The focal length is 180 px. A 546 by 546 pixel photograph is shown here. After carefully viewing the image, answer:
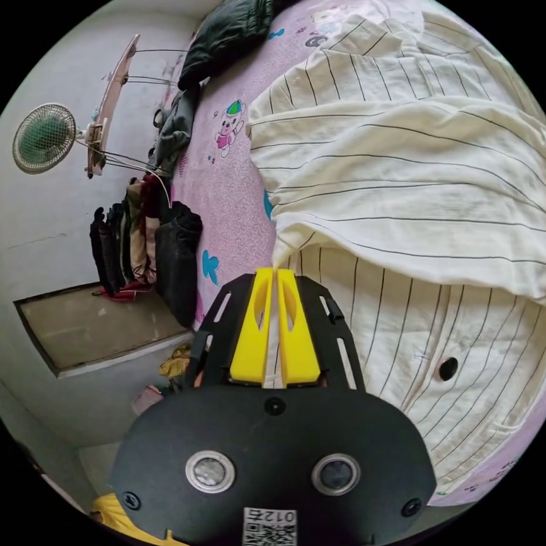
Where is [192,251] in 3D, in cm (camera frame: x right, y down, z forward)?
(-20.3, -5.3, 41.5)

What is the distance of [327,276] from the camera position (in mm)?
184

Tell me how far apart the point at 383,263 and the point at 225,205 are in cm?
28.8

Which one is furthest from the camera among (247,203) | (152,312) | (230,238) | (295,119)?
(152,312)

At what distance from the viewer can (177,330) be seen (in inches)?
65.91

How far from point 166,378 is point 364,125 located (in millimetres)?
2434

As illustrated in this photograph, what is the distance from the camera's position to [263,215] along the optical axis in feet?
0.82

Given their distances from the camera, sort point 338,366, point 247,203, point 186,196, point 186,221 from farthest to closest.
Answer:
point 186,196 > point 186,221 > point 247,203 > point 338,366

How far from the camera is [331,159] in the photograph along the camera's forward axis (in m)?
0.14

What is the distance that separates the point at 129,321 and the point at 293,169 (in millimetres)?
1751

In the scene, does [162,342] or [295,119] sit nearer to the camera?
[295,119]

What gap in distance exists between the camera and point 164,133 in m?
0.37

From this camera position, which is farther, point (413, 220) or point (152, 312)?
point (152, 312)

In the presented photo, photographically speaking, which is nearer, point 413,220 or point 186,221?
point 413,220

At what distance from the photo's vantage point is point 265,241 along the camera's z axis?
0.26m

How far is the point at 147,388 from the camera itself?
1.36 metres

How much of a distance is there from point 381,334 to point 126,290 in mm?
1435

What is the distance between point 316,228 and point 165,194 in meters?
0.65

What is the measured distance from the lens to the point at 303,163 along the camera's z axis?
154 millimetres

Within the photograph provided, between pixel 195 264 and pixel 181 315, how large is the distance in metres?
0.17

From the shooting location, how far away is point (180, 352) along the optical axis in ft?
5.35

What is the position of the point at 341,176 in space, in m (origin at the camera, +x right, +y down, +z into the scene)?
(0.062, -0.086, 0.139)

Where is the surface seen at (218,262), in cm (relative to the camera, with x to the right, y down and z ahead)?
(-11.3, -2.1, 35.7)
